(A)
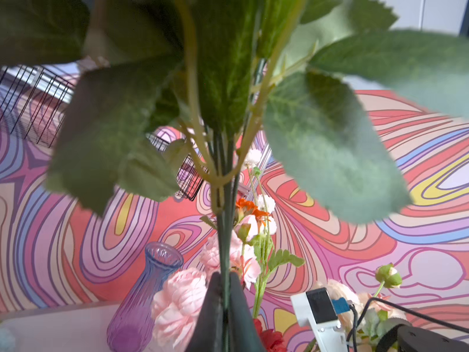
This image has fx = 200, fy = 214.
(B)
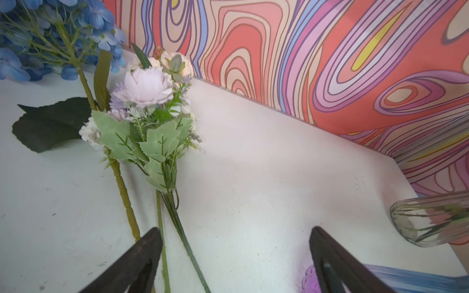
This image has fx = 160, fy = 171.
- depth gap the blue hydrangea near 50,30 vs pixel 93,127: 2.3 inches
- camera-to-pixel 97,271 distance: 7.1 inches
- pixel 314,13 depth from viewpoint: 14.7 inches
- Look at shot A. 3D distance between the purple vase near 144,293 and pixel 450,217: 30.2 inches
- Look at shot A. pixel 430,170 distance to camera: 22.2 inches
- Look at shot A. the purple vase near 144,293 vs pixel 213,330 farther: The purple vase near 144,293
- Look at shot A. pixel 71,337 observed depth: 16.4 inches
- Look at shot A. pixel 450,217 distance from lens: 20.4 inches
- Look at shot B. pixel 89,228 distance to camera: 7.8 inches
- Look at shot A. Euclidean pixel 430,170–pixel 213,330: 29.0 inches
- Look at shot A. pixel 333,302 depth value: 9.4 inches
